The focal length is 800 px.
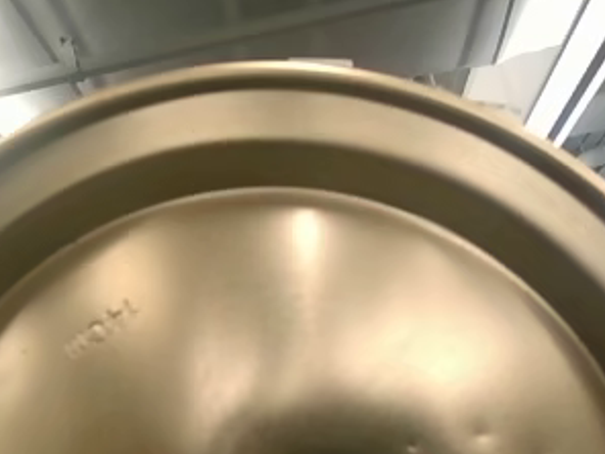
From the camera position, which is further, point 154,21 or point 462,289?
point 154,21

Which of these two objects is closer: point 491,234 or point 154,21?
point 491,234

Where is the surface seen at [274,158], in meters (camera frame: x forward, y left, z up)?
(0.153, 0.005, 0.012)

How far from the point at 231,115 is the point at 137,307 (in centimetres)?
4.0

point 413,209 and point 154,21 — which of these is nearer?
point 413,209

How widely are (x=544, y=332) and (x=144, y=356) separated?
0.243 ft

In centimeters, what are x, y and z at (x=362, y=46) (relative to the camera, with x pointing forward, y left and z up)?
(238.6, -17.8, 51.8)

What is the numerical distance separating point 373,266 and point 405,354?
18 millimetres

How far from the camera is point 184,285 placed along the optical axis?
0.15 meters

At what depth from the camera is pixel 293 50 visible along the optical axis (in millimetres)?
2331

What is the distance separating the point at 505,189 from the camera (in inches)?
5.80

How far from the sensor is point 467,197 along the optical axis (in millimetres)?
148

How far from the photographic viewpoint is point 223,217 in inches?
6.02

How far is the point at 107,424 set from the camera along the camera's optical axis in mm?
142

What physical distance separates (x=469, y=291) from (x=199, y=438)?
5.6cm

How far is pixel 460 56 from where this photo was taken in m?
2.53

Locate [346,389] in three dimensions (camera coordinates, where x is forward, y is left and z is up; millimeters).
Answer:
(140, -8, -29)

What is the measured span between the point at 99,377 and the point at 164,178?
3.9cm

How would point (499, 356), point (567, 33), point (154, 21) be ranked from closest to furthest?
point (499, 356) < point (154, 21) < point (567, 33)

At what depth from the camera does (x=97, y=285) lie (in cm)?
15.1

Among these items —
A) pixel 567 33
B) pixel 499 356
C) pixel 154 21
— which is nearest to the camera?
pixel 499 356

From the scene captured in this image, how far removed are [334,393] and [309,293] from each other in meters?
0.02

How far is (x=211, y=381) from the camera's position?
14.2 centimetres
